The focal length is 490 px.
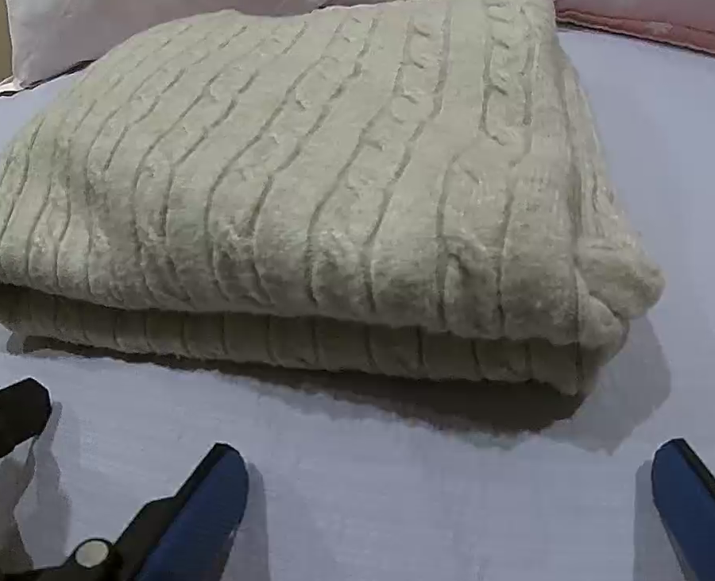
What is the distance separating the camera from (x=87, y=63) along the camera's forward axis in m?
0.39

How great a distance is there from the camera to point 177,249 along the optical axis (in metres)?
0.11

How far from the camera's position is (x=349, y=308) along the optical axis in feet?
0.34

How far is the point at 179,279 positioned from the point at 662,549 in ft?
0.44

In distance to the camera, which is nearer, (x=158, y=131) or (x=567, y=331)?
(x=567, y=331)

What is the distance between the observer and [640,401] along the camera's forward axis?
111mm

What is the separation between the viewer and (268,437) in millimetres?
125

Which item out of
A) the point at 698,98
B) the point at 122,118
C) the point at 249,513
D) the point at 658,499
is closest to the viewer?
the point at 658,499

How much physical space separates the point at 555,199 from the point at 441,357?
1.81 inches

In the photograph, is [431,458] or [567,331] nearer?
[567,331]

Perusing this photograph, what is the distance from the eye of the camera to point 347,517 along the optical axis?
108mm

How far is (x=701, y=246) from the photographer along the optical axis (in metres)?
0.14

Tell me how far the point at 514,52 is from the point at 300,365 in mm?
110

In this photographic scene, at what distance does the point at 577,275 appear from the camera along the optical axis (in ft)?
0.30

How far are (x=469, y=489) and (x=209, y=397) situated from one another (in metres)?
0.08

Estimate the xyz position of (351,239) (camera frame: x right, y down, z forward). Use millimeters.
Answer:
(-1, -10, 99)

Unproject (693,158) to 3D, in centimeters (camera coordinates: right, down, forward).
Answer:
(15.1, -6.4, 18.0)

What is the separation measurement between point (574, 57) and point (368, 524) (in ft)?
0.91

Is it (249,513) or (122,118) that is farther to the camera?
(122,118)

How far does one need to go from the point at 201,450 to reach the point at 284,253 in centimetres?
6.2

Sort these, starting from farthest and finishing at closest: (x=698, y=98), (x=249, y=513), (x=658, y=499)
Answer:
(x=698, y=98), (x=249, y=513), (x=658, y=499)

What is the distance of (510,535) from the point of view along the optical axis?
97 millimetres

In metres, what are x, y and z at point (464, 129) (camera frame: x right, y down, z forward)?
(0.025, -0.039, 0.112)
